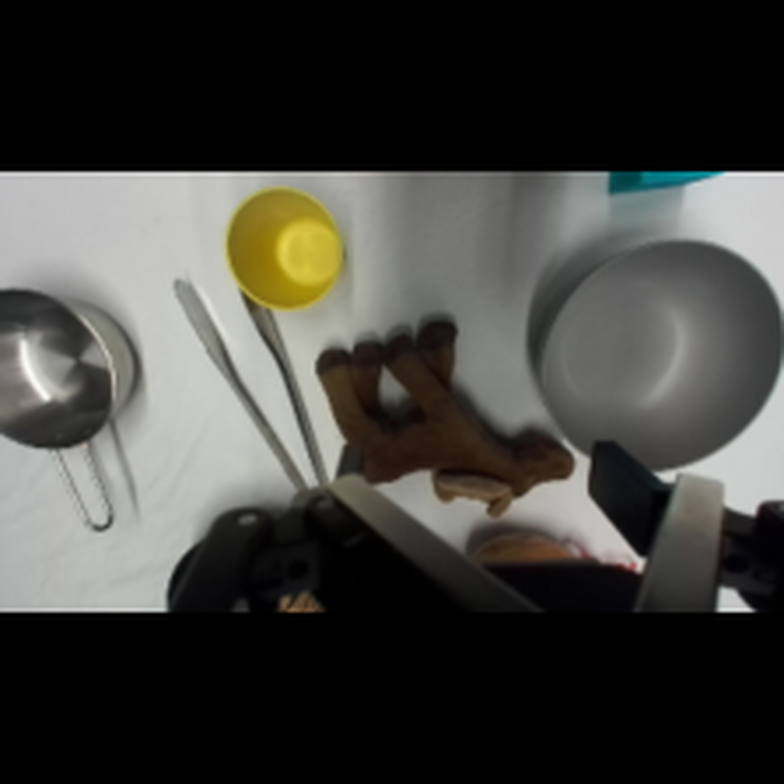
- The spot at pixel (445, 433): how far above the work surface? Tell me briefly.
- It's 5.0 centimeters up.
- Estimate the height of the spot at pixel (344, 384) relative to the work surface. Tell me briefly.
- Its height is 2.6 centimeters.
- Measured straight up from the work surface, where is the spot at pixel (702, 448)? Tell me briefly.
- It's 4.4 centimeters up.
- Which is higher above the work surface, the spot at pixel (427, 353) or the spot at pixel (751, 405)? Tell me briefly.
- The spot at pixel (751, 405) is higher.
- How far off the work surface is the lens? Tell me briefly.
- It's 36.9 centimeters up.
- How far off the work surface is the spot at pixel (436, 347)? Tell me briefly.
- Its height is 2.1 centimeters.
